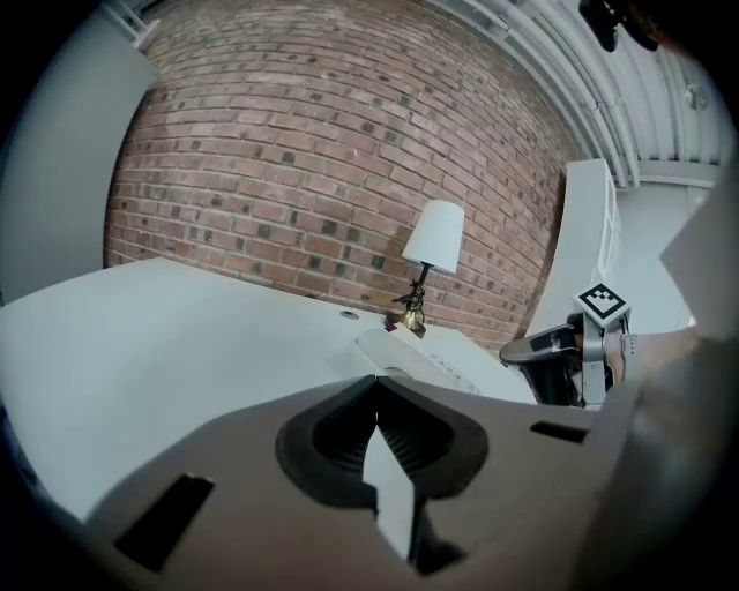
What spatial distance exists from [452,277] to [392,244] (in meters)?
0.276

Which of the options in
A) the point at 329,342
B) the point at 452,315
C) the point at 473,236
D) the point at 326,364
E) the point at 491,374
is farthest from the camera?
the point at 452,315

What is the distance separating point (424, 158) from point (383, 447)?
722 mm

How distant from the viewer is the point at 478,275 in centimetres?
66.1

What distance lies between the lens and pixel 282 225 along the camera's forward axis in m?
0.461

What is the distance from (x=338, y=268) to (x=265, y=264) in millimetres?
230

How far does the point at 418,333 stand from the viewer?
47.5 cm

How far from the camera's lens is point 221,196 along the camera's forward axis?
0.389 metres

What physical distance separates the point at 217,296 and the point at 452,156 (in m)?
0.840

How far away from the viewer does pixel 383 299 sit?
0.596m

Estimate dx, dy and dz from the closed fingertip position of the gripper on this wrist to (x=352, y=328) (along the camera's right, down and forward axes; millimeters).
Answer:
(-55, 37, 319)

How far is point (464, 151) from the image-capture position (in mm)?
498

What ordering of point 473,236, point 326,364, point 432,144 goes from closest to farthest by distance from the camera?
1. point 326,364
2. point 432,144
3. point 473,236

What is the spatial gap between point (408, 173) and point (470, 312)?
60.7 cm

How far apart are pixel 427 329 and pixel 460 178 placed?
0.563 metres

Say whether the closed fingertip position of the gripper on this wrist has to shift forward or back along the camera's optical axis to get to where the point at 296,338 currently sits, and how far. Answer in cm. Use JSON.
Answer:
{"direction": "forward", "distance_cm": 20.3}

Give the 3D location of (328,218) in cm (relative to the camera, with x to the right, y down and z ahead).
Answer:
(-12.8, -22.0, 48.6)

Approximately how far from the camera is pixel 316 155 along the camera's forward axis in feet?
1.382

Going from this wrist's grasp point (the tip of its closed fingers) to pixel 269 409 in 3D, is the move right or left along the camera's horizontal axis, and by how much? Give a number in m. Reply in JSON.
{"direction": "left", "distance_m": 0.054}

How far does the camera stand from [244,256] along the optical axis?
0.458 metres

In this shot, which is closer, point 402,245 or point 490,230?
point 402,245

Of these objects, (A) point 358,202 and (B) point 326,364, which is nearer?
(B) point 326,364

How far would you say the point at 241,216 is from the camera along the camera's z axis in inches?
16.67

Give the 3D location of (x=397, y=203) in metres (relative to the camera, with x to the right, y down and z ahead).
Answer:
(0.083, -0.283, 0.514)

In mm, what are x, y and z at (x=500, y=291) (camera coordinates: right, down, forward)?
(613, -5, 718)

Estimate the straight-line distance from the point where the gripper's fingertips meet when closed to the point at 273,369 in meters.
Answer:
0.197

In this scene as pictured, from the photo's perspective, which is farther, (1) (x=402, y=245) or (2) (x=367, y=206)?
(1) (x=402, y=245)
